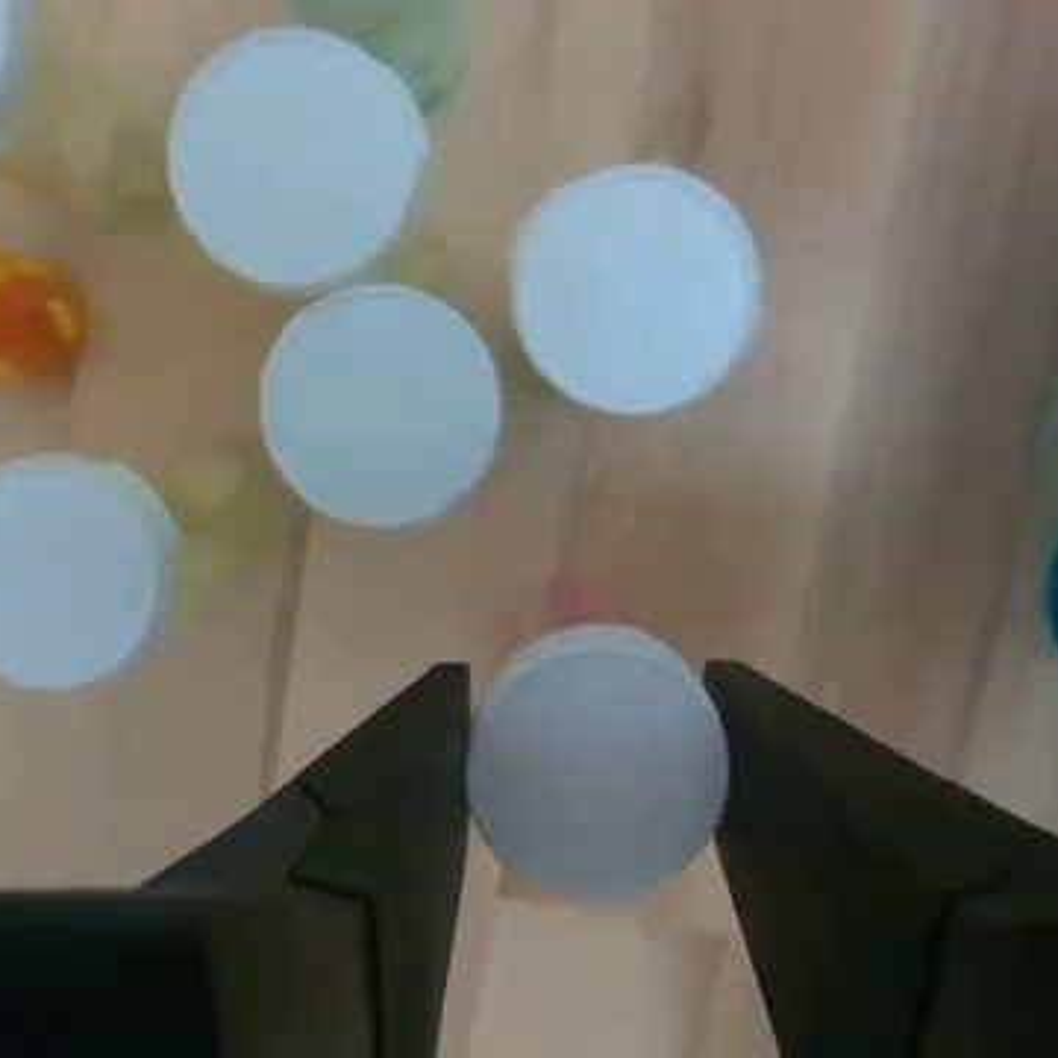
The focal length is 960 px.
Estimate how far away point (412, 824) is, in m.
0.070
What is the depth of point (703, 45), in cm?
15.6
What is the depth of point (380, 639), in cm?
17.0
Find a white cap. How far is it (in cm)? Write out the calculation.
Pixel: (633, 248)
Opposite edges: (512, 289), (759, 289)
Size in pixels = 759 - 512 = 247 px
Actual size: about 2.6 cm
Depth = focal length * actual size / size in pixels = 960 * 2.6 / 247 = 10.1 cm
